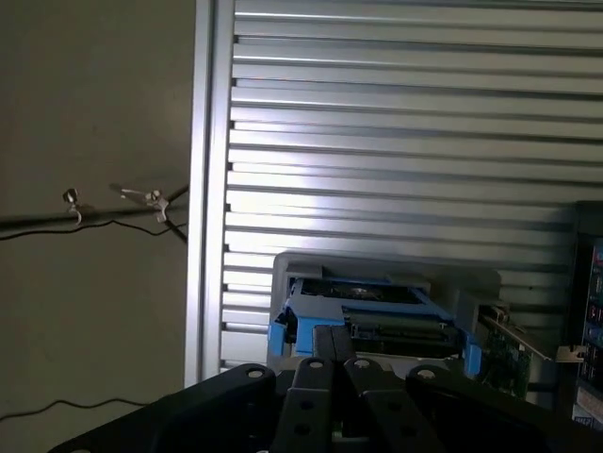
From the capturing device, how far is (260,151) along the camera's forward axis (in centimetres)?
35.8

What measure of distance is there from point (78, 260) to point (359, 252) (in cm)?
121.5

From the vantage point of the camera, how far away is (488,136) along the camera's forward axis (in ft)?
1.12

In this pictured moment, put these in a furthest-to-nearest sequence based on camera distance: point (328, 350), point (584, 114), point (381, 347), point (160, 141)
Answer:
point (160, 141)
point (584, 114)
point (381, 347)
point (328, 350)

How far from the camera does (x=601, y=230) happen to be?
306 millimetres

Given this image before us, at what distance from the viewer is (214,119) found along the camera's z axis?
36.4 centimetres

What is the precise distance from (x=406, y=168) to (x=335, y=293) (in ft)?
0.48

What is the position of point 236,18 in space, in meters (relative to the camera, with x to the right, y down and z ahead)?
(-0.062, -0.203, 0.353)

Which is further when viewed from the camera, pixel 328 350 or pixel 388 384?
pixel 328 350

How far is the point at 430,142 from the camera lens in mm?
346

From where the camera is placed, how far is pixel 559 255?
0.35 metres

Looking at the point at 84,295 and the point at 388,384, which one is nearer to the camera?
the point at 388,384

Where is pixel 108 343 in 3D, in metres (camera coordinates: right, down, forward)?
(-0.662, 0.387, 1.266)

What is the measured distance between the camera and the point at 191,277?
1.211 ft

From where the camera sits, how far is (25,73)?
123.4 cm

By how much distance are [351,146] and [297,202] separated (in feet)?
0.24

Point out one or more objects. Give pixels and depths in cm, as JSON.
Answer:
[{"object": "disk", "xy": [363, 307], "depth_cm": 24.0}]

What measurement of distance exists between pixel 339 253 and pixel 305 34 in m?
0.21
